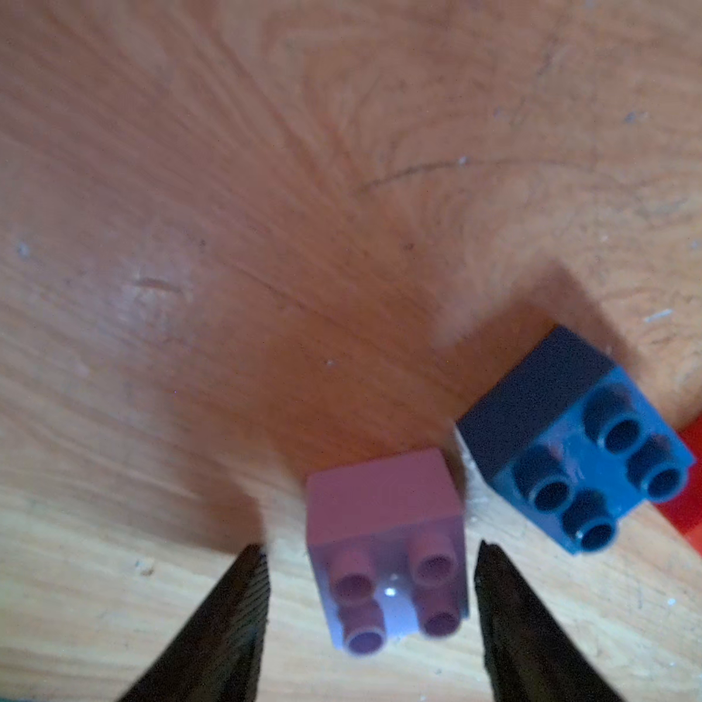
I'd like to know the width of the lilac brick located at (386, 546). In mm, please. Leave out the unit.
30
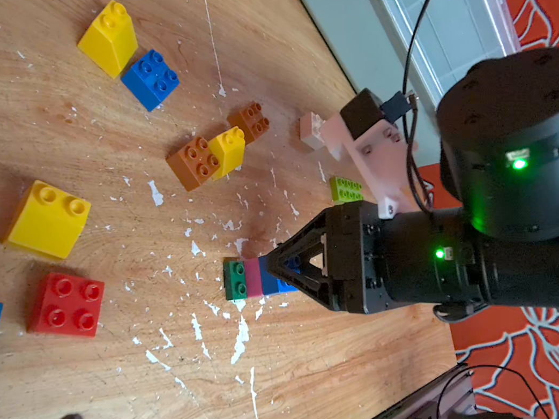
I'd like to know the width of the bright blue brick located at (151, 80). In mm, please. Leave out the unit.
36
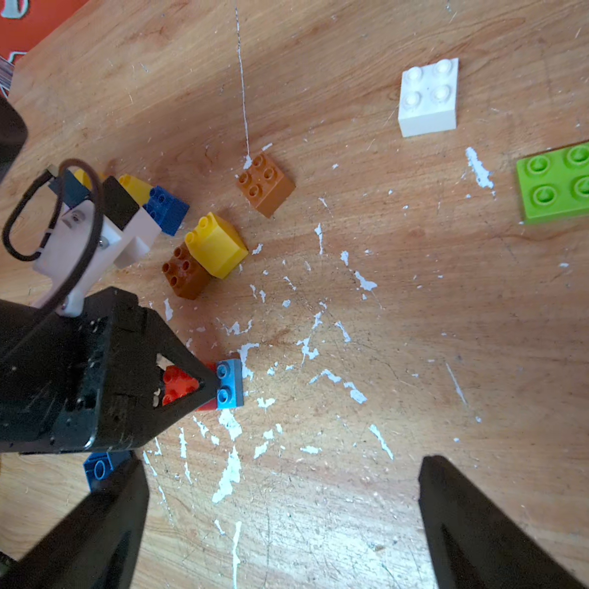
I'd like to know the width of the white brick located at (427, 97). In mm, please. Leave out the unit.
32
